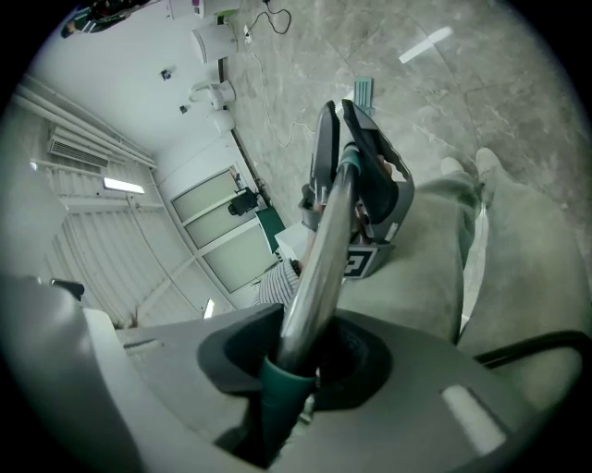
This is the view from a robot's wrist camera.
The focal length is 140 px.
In this photo, does the spot at (251,197) lie less than 2 metres from the point the shot was taken from?
No.
How far does the spot at (280,112) lie from the point of view of this shot?
Approx. 1.15 metres.
i need the depth for the spot at (268,262)
Approx. 4.39 metres.
